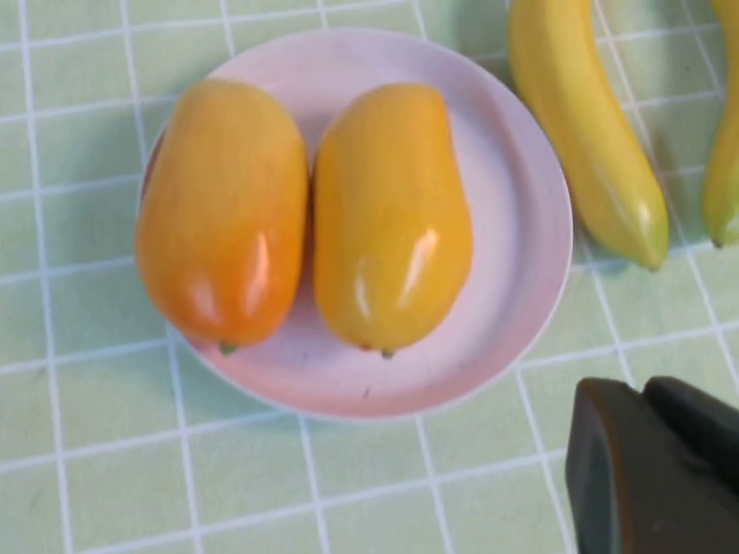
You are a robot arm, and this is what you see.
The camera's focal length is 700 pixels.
<question>Give me the range from the camera to the pale pink plate at (514, 219).</question>
<answer>325 mm from the camera.</answer>
<question>Can you measure the pale pink plate at (514, 219) to the point at (530, 200)?</question>
<answer>It comes to 12 mm.</answer>
<question>Identify whichever of the point at (456, 253) and the point at (661, 87) lies farther from the camera.</question>
<answer>That would be the point at (661, 87).</answer>
<question>need distance the point at (134, 531) to the point at (661, 87)</question>
<answer>It comes to 318 mm.</answer>
